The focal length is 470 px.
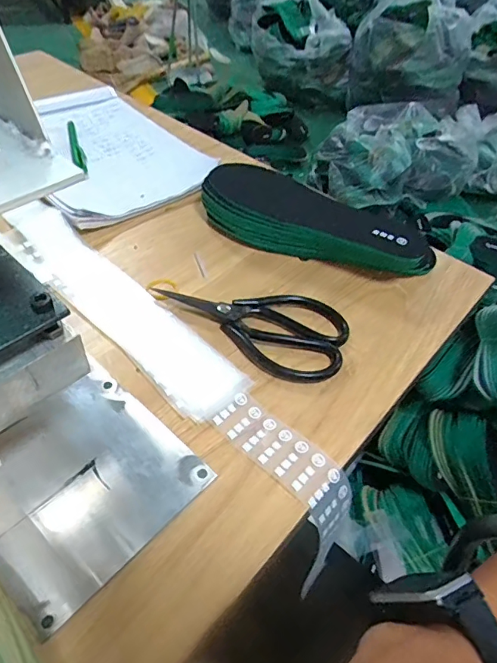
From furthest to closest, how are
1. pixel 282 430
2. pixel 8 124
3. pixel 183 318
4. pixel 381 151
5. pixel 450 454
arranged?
pixel 381 151 → pixel 450 454 → pixel 183 318 → pixel 282 430 → pixel 8 124

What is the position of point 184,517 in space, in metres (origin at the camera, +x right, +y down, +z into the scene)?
(-0.045, 0.129, 0.326)

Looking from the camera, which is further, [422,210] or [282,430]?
[422,210]

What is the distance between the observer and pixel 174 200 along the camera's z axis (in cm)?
57.8

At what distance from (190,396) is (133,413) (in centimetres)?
4.8

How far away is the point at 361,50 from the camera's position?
246.0cm

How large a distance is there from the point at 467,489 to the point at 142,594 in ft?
2.422

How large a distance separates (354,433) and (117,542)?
0.196 meters

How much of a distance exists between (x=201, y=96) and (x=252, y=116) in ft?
1.594

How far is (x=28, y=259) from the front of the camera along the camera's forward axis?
1.607ft

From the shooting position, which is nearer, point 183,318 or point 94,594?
point 94,594

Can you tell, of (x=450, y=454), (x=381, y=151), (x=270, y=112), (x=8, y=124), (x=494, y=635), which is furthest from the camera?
(x=270, y=112)

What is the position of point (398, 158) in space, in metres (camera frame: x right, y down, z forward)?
(0.598, -0.686, 1.867)

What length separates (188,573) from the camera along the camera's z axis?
0.990 feet

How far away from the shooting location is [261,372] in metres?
0.415

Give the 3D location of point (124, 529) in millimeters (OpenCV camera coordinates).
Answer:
(-84, 134, 319)

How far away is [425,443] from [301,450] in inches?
24.51

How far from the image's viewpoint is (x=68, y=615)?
283 mm

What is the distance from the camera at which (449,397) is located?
860 millimetres

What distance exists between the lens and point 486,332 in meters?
0.869

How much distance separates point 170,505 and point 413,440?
69.4 cm

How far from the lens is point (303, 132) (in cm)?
241.4

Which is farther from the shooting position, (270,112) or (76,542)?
(270,112)
